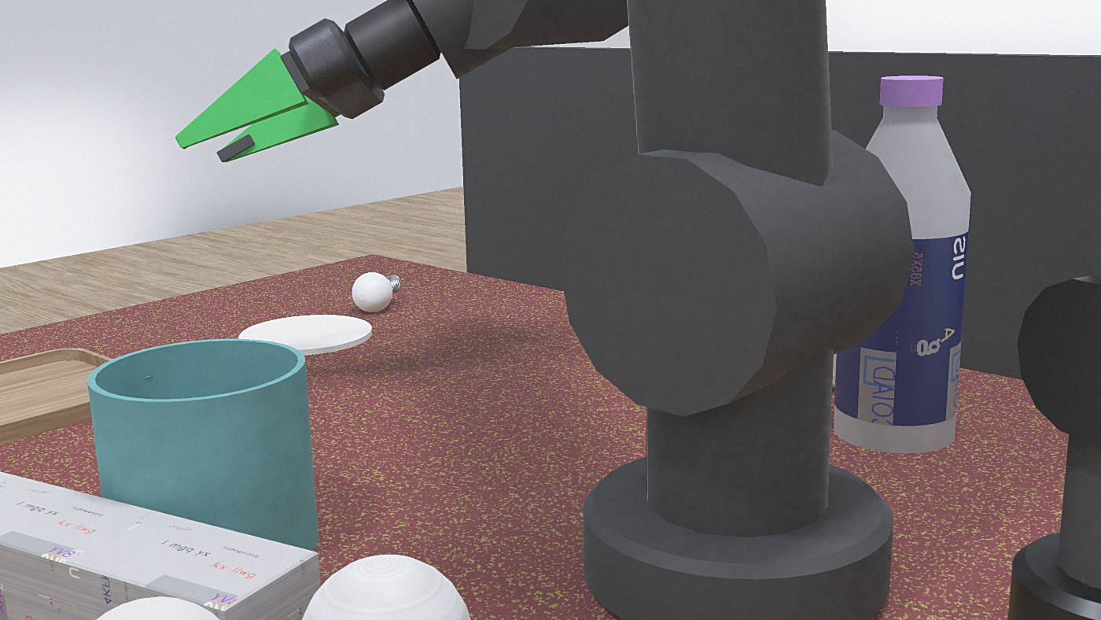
The distance between the lens and the mug at <211, 438> is 47.7 cm.
The bottle at <924, 333> lies at roughly 60.7 cm from the camera.
In terms of distance to the camera, between the surface at <900, 559> and the surface at <373, 98> the larger belongs to the surface at <373, 98>.
From the viewpoint of this photo, the coaster at <312, 333> is 85.8 cm away.
Of the two, the bulb at <374, 291> and the surface at <647, 408>, the one nearest the camera is the surface at <647, 408>.
Between the surface at <772, 251> and the surface at <511, 145>, the lens is nearest to the surface at <772, 251>.
From where the picture was taken, the surface at <848, 541> is about 44.6 cm away.
From the viewpoint of this photo, the surface at <600, 448> is 63.8 cm away.
